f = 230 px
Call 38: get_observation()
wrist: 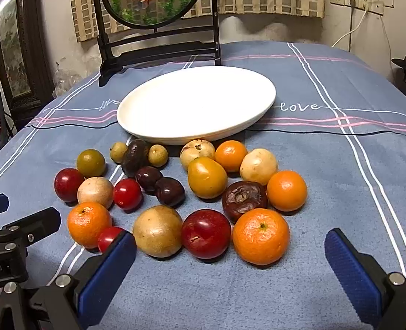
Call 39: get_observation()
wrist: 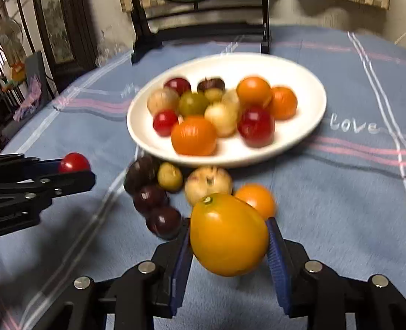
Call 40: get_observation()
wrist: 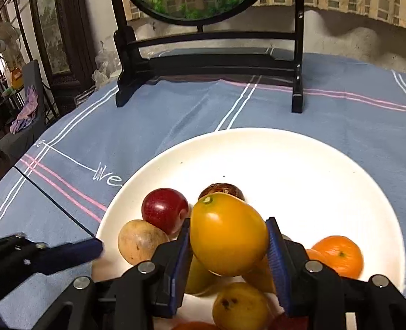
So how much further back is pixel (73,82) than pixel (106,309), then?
1250 mm
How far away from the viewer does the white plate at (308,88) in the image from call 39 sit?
269 mm
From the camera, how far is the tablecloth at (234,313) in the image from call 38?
136 mm
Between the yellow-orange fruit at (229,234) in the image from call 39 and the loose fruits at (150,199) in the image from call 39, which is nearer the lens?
the yellow-orange fruit
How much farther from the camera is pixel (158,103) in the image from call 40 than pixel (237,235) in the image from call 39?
296 mm
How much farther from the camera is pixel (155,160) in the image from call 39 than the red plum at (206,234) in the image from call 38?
60 mm
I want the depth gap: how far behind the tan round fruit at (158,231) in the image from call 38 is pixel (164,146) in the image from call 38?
133 mm
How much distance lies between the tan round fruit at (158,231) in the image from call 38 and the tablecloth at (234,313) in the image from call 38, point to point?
85 mm
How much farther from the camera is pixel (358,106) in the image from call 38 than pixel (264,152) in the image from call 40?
80 mm
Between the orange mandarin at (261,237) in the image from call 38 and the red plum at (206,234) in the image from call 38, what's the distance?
40 mm
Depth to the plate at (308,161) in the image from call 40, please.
210 mm
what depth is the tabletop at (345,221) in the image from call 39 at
159 mm
